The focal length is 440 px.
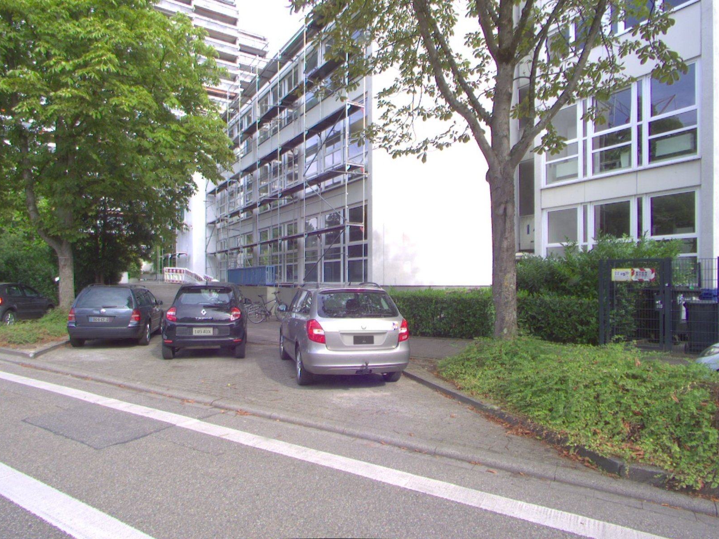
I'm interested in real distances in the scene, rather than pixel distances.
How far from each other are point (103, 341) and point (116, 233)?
11.9m

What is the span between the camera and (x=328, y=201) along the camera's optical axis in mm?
17916

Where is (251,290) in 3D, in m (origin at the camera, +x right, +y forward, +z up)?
(-5.12, 20.51, -0.97)

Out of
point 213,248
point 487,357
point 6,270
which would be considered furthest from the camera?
point 213,248

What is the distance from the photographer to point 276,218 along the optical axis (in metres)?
22.3

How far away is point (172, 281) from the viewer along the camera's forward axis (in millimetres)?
29032

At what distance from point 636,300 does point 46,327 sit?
1527 cm

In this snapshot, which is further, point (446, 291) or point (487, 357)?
point (446, 291)

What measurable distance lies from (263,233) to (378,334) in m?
19.5

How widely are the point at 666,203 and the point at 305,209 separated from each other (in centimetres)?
1395

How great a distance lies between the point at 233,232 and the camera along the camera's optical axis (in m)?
28.0

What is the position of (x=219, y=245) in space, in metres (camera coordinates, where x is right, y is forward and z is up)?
(-9.89, 30.62, 1.64)

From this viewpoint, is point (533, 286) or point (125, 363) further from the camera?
point (533, 286)

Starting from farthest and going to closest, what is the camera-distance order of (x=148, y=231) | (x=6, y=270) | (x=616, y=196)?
(x=6, y=270), (x=148, y=231), (x=616, y=196)

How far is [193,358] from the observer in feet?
29.2

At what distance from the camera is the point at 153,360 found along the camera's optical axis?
8502mm

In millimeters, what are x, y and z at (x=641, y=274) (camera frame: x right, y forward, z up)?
(5914, 9642, -107)

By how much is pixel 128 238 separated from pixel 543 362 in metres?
19.0

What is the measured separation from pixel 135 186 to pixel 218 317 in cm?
1259

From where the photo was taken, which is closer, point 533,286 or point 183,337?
point 183,337

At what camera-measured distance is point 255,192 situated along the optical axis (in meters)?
24.8

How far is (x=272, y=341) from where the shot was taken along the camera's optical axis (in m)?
11.7

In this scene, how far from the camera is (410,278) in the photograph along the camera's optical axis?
53.4 feet
